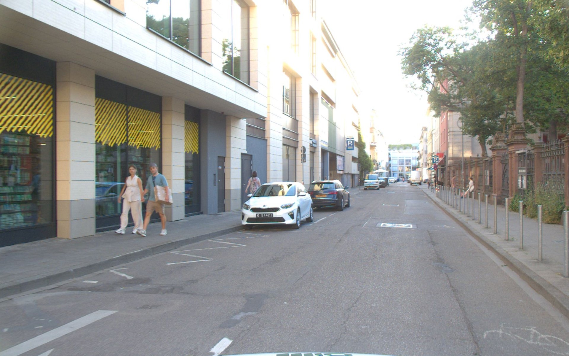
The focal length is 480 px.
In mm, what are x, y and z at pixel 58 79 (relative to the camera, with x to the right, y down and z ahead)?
(-5206, -2041, 10784)

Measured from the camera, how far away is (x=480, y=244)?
1139 cm

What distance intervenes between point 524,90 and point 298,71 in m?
14.2

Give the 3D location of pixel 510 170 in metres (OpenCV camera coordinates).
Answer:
(9.76, -0.18, 21.13)

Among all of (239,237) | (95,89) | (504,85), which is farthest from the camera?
(504,85)

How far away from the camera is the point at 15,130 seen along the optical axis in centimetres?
962

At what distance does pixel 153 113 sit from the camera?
15.2 metres

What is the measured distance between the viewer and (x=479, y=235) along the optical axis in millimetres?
12943

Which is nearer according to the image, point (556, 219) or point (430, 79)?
point (556, 219)

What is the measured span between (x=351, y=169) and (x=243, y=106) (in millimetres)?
48846

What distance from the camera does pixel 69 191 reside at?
35.3 ft

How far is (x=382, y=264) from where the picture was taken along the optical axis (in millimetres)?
8693

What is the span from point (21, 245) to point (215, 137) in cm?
1002

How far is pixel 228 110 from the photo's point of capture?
18.7 metres

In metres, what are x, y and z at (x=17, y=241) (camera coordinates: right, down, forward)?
(-5.51, 1.27, 9.69)

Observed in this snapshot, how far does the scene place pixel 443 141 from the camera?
57.7 metres

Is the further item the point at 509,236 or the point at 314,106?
the point at 314,106

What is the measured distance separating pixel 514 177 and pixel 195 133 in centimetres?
1354

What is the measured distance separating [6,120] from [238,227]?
7.28 meters

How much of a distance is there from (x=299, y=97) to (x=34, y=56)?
2493 cm

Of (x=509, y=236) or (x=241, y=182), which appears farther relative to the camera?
(x=241, y=182)

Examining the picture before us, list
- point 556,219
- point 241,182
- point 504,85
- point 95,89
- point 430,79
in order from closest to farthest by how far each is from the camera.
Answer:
point 95,89
point 556,219
point 241,182
point 504,85
point 430,79

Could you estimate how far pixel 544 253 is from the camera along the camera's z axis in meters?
8.55
